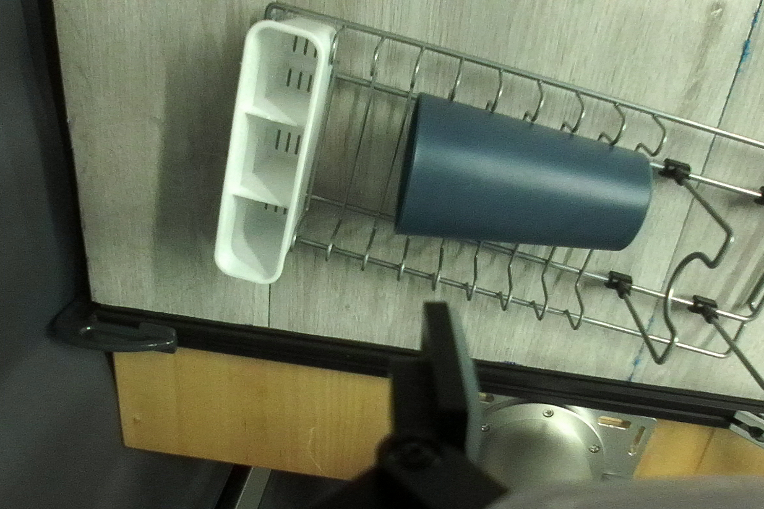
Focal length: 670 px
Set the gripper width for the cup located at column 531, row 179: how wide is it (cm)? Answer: The width across the cup located at column 531, row 179 works out to 7.3 centimeters.
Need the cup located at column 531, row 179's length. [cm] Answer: In the real world, the longest dimension of the cup located at column 531, row 179 is about 15.4 centimeters.
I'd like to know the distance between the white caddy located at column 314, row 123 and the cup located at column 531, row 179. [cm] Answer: Measured point to point, the white caddy located at column 314, row 123 and the cup located at column 531, row 179 are 13.5 centimeters apart.
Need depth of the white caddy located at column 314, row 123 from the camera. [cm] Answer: Measured from the camera, the white caddy located at column 314, row 123 is 40.6 centimeters away.
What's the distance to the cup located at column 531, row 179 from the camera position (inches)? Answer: Along the camera's viewing axis, the cup located at column 531, row 179 is 15.7 inches out.
